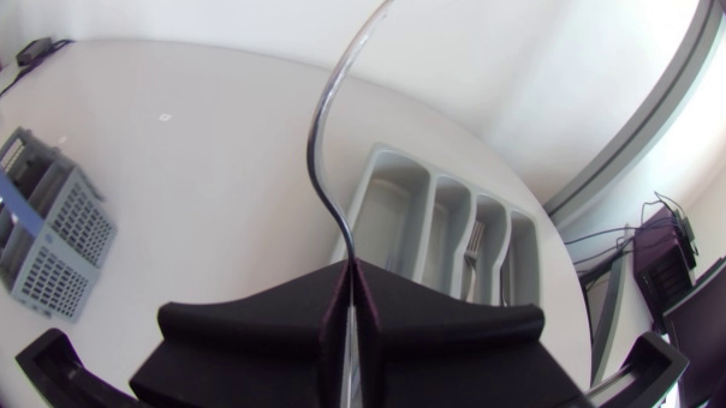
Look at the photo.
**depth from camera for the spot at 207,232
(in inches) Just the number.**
10.9

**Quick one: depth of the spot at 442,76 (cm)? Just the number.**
53.9

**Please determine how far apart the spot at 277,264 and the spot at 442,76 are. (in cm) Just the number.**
50.9

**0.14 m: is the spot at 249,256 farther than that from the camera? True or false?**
True.

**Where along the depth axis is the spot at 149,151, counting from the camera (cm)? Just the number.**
30.4

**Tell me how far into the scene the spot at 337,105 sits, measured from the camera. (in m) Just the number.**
0.475

